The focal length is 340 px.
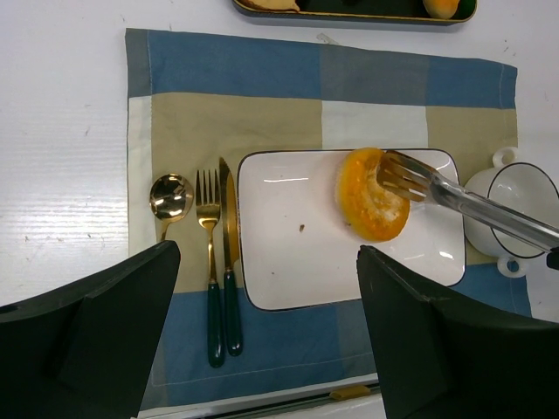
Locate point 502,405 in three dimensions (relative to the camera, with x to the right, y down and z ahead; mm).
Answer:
(40, 35, 61)

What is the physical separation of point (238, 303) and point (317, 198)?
0.135 metres

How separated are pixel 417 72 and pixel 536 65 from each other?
0.667ft

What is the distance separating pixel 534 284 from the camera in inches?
17.16

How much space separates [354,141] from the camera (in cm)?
38.4

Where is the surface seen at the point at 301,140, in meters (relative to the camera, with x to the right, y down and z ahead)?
(0.024, -0.077, 0.368)

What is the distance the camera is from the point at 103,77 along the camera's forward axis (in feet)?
1.087

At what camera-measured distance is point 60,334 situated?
0.221 feet

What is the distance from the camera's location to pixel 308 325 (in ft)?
1.177

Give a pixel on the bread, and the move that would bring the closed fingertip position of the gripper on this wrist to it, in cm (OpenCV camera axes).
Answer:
(375, 196), offset (10.0, -3.2, 18.7)

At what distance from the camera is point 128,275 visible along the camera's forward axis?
0.325 ft

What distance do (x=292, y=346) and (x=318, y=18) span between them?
0.361 m

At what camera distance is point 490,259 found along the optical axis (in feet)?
1.357

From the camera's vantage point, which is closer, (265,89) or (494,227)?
(494,227)

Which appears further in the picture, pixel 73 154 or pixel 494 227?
pixel 73 154

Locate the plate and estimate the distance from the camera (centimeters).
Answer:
(288, 253), 35.3 centimeters

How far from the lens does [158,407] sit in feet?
1.046

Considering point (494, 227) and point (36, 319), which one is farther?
point (494, 227)

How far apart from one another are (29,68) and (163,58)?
12.3cm
